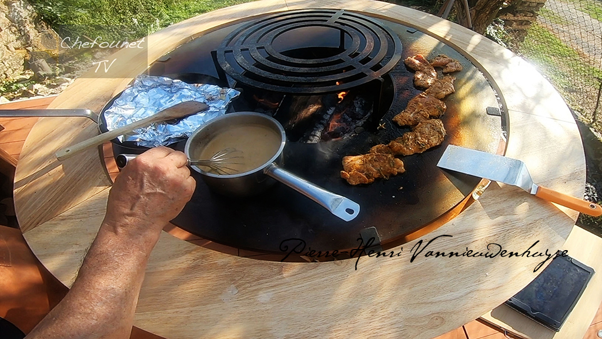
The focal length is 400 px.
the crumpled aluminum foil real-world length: 27 cm
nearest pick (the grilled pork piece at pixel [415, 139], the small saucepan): the small saucepan
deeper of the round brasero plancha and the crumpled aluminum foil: the crumpled aluminum foil
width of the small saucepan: 14 cm
